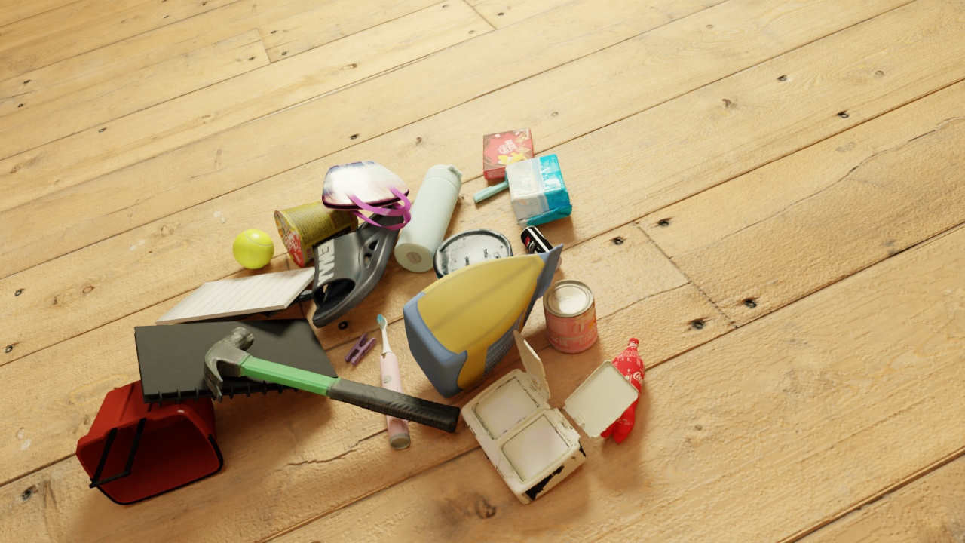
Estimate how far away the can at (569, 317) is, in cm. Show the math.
Edges: (569, 279), (569, 353)
Actual span ≈ 9.6 cm
Span in the image = 353 - 279 = 74 px
Focal length ≈ 690 px
Depth = focal length * actual span / span in the image = 690 * 9.6 / 74 = 89.5 cm
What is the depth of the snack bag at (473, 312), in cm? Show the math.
Edges: (410, 350), (562, 248)
Actual span ≈ 23.0 cm
Span in the image = sqrt((562 - 410)^2 + (350 - 248)^2) = 183 px
Depth = focal length * actual span / span in the image = 690 * 23.0 / 183 = 86.7 cm
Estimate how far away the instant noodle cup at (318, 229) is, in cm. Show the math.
Edges: (292, 259), (352, 213)
Actual span ≈ 12.4 cm
Span in the image = sqrt((352 - 292)^2 + (259 - 213)^2) = 76 px
Depth = focal length * actual span / span in the image = 690 * 12.4 / 76 = 112.6 cm
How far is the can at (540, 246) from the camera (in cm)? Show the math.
Edges: (524, 229), (557, 268)
Actual span ≈ 7.7 cm
Span in the image = sqrt((557 - 524)^2 + (268 - 229)^2) = 51 px
Depth = focal length * actual span / span in the image = 690 * 7.7 / 51 = 104.2 cm
